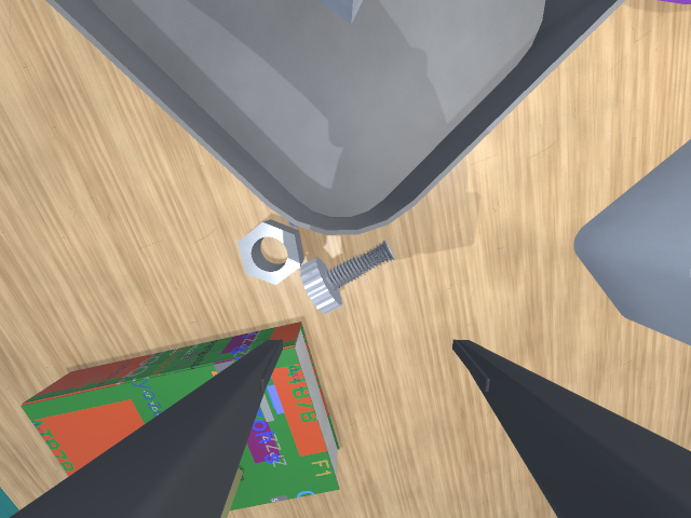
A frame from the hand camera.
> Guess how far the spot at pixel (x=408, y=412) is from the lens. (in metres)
0.228
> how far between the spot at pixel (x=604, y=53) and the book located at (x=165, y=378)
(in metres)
0.366
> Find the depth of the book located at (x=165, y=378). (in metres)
0.173
